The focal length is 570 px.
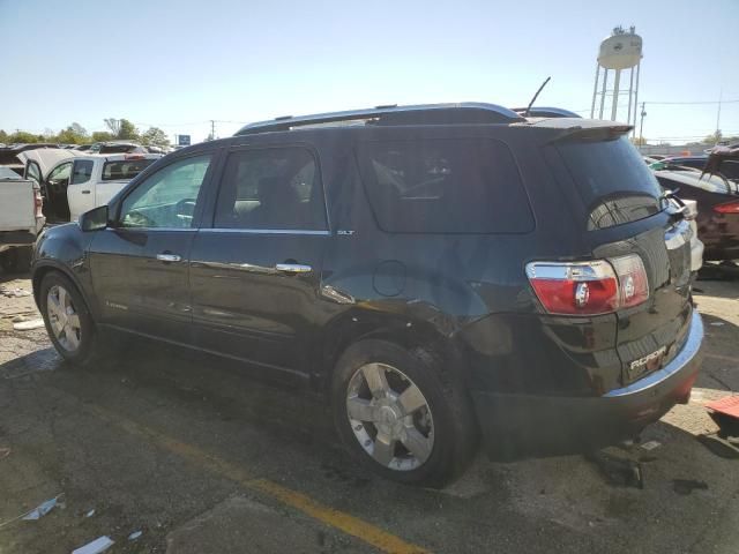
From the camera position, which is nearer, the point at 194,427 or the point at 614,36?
the point at 194,427

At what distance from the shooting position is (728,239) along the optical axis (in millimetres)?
7125

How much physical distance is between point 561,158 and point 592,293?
0.63 meters

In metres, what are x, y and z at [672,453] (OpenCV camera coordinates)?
(1.72, 1.00, 3.24)

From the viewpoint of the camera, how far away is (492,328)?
8.14ft

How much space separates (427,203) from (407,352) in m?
0.73

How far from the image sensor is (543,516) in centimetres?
271

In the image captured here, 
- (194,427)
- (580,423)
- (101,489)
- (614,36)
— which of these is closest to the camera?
(580,423)

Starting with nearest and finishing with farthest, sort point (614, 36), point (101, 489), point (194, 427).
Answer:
point (101, 489) → point (194, 427) → point (614, 36)

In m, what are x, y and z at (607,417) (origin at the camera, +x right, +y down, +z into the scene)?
(1.00, 0.59, 2.40)

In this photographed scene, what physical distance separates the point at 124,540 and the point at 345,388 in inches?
48.9

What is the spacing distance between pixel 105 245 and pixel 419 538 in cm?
321

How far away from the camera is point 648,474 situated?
119 inches

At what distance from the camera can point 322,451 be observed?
3.37 metres

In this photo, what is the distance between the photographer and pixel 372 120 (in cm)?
313

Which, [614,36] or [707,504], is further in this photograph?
[614,36]

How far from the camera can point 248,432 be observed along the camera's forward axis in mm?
3645

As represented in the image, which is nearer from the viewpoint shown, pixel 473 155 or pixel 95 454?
pixel 473 155

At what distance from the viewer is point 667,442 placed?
3354mm

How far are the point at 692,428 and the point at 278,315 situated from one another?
8.60 feet

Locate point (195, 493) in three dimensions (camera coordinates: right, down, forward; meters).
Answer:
(-0.90, 1.12, 2.96)

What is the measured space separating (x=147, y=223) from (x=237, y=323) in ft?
4.11

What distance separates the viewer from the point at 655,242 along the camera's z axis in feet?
8.84
